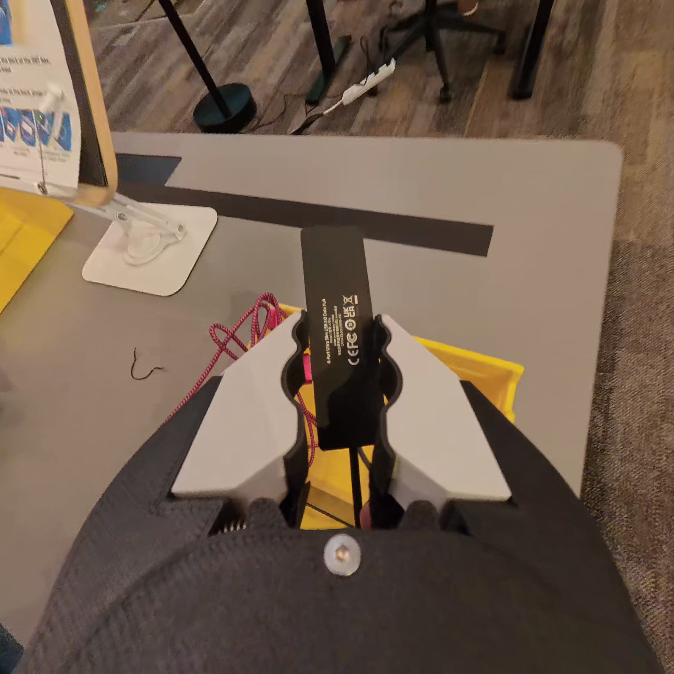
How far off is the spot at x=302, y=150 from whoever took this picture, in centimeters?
52.0 cm
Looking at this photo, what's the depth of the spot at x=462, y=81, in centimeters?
151.3 cm
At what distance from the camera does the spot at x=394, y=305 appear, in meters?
0.364 m
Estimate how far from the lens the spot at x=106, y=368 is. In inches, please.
17.3 in
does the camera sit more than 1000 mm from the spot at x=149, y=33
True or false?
true
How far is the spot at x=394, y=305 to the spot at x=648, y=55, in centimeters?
192.4 cm
